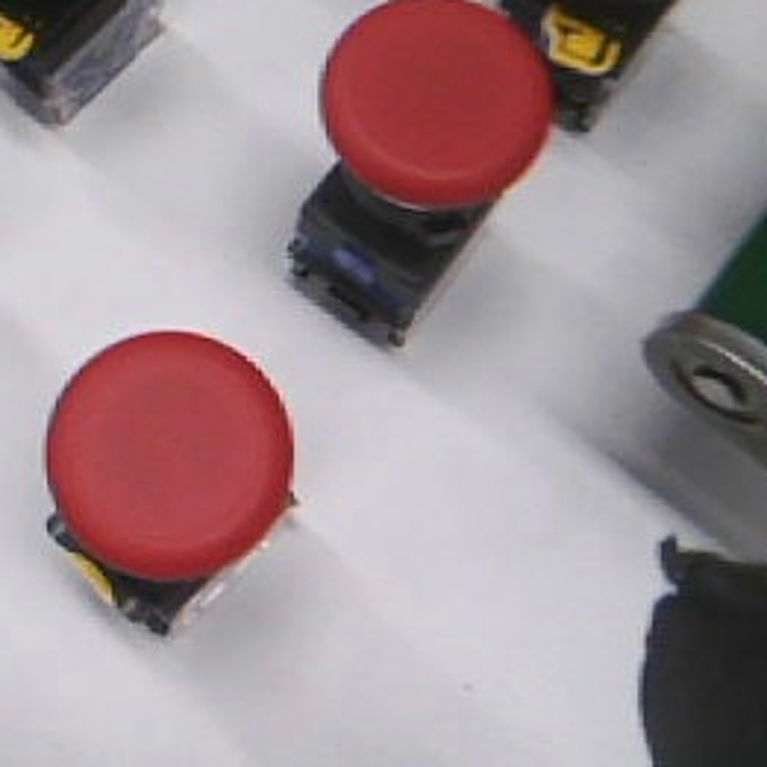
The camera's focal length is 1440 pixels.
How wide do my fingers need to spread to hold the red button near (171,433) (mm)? 37
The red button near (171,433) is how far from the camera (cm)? 22.0
